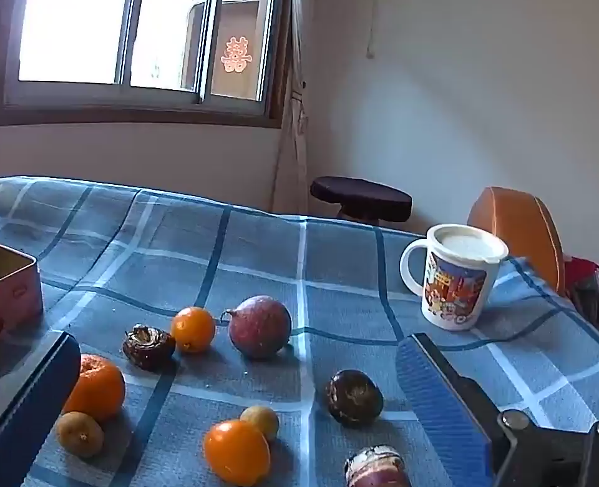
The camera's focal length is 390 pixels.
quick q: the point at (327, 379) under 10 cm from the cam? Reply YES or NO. NO
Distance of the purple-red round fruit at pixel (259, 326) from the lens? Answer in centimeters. ~28.9 cm
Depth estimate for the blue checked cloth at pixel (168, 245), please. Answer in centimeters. ~44.5 cm
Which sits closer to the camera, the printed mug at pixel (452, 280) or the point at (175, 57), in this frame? the printed mug at pixel (452, 280)
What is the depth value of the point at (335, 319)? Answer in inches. ~15.4 in
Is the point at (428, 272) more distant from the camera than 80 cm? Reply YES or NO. NO
